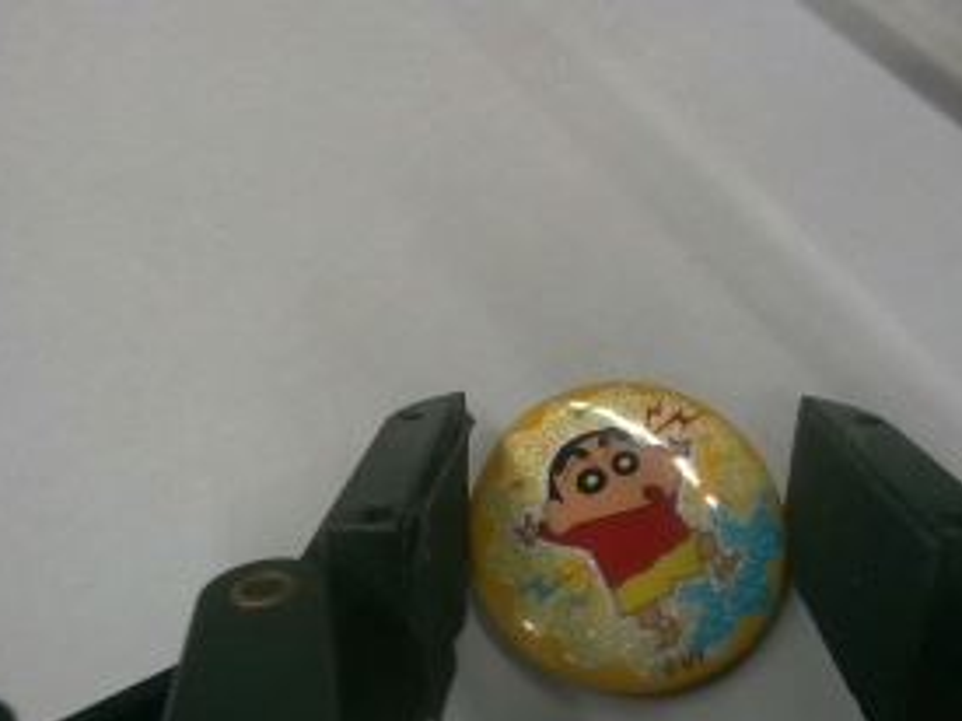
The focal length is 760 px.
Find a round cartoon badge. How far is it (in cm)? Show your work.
Position in the image: (624, 495)
Edge pixels: (627, 383), (627, 691)
Apparent span = 691 - 383 = 308 px
Actual span ≈ 3.7 cm
Distance from the camera = focal length × actual span / apparent span = 760 × 3.7 / 308 = 9.1 cm
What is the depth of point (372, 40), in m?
0.16
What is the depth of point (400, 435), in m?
0.09
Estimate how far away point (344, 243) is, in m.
0.13
